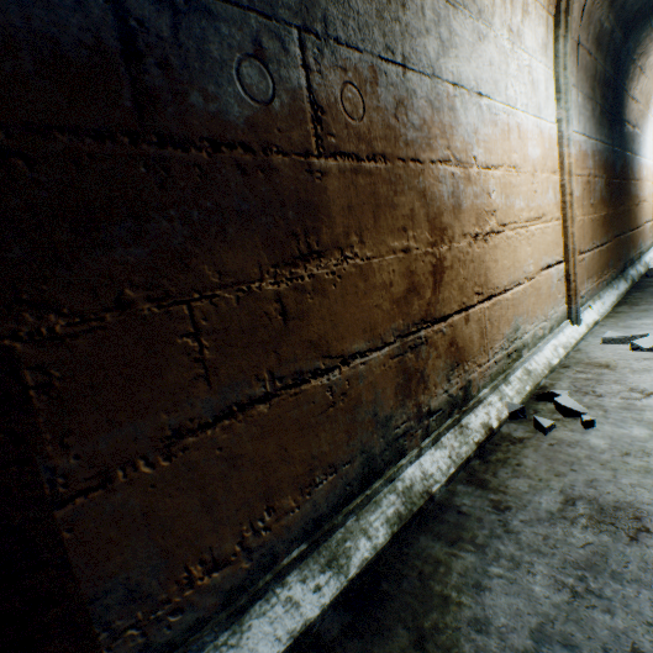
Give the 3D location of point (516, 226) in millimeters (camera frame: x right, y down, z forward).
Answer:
(1114, -584, 2241)

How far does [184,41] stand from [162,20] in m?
0.05

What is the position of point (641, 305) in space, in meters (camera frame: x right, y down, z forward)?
(3.06, -0.20, 3.63)

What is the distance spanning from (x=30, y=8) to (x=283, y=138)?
0.54m

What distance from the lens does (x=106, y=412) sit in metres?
0.80

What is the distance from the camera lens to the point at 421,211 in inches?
61.2

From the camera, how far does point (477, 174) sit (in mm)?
1885

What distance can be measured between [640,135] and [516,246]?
5.17 m

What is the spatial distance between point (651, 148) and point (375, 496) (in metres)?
8.01

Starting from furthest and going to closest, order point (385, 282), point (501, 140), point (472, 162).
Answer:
point (501, 140) > point (472, 162) > point (385, 282)

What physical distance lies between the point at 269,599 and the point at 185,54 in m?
1.33

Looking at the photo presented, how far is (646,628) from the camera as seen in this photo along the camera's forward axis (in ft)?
2.86

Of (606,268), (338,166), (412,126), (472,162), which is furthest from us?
(606,268)

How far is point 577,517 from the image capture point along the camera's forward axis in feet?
4.07

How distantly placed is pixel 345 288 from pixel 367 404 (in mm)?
404

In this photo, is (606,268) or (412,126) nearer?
(412,126)

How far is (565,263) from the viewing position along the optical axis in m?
2.89

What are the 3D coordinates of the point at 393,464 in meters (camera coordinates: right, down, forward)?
(0.25, 0.51, 1.44)

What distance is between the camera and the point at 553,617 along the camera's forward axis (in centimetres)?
95

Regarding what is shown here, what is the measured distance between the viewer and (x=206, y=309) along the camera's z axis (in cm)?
94

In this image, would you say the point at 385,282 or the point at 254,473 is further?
the point at 385,282

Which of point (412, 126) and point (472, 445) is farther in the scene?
point (472, 445)

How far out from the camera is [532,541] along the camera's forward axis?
1188 millimetres
